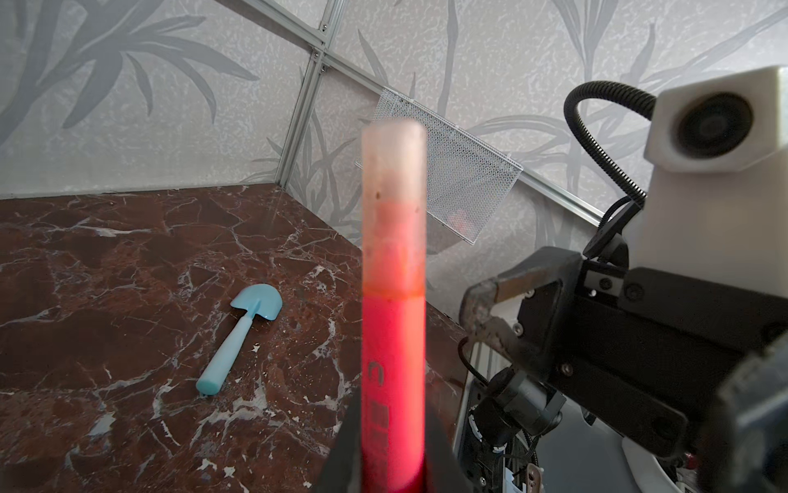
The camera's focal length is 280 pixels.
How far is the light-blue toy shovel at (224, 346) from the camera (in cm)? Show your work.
Actual size ≈ 18.6 cm
Opposite edges: (196, 383), (272, 286)
Size in pixels = √((272 - 196)² + (383 - 286)²) = 123 px
Depth = focal length · actual size / size in pixels = 280 · 18.6 / 123 = 42.3 cm
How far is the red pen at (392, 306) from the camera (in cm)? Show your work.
Actual size ≈ 1.4 cm
Opposite edges: (362, 306), (425, 306)
Size in pixels = 425 - 362 = 63 px
Depth = focal length · actual size / size in pixels = 280 · 1.4 / 63 = 6.2 cm
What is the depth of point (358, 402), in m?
0.084
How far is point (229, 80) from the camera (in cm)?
61.2
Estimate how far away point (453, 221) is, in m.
0.621
